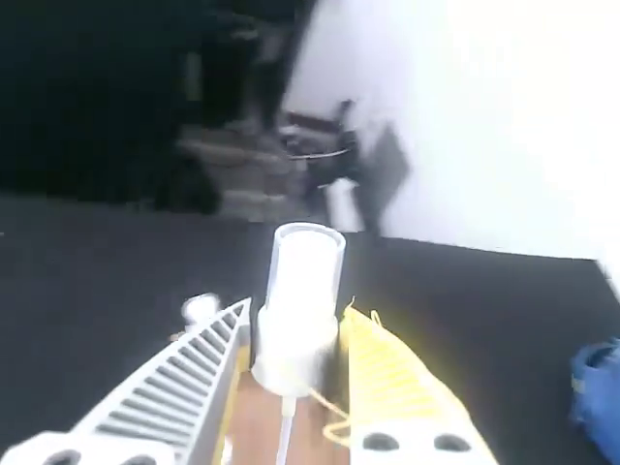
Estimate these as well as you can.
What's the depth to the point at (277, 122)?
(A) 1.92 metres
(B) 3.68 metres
A

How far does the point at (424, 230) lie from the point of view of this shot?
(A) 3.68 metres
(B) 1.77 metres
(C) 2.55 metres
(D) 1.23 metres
D

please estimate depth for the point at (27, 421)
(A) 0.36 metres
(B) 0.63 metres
A

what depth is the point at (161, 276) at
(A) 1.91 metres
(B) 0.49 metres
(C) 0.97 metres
B

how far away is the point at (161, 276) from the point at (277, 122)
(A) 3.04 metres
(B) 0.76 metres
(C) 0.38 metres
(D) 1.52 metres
D

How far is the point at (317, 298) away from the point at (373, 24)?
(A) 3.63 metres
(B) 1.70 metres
B

